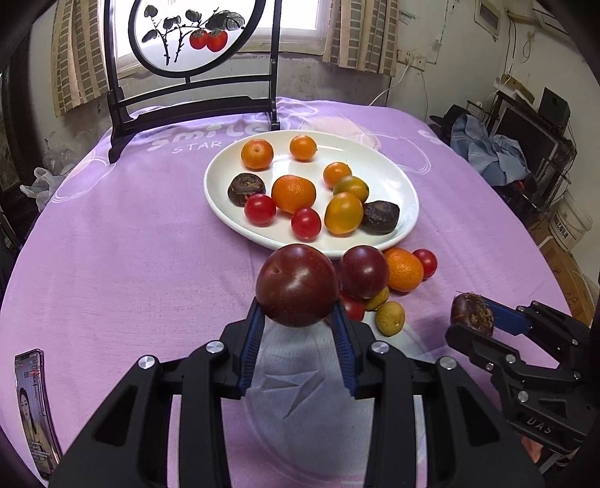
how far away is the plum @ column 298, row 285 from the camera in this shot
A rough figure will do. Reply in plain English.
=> 100 millimeters.
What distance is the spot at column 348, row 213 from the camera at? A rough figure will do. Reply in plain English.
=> Maybe 211 millimeters.
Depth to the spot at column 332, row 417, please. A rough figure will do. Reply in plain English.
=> Around 129 millimeters.
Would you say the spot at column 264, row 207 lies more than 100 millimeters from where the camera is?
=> yes
